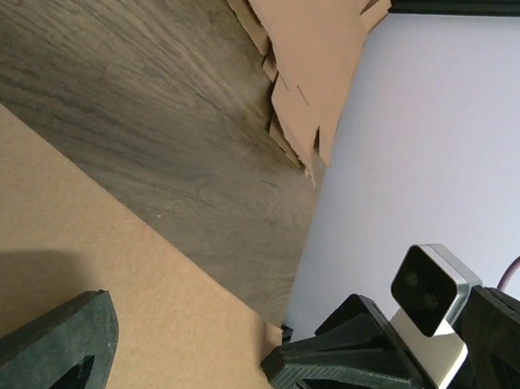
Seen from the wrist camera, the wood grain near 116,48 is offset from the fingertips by 13.6cm to the left.
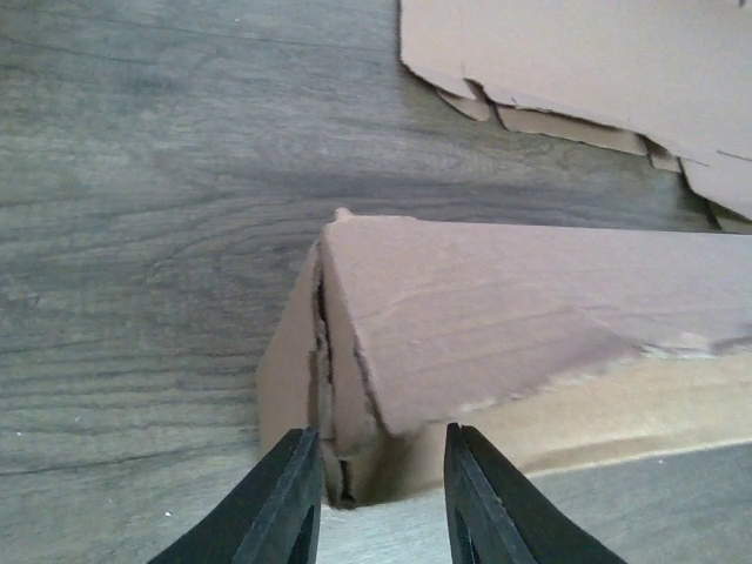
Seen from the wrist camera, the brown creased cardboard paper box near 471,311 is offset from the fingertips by 2.3cm to the right.
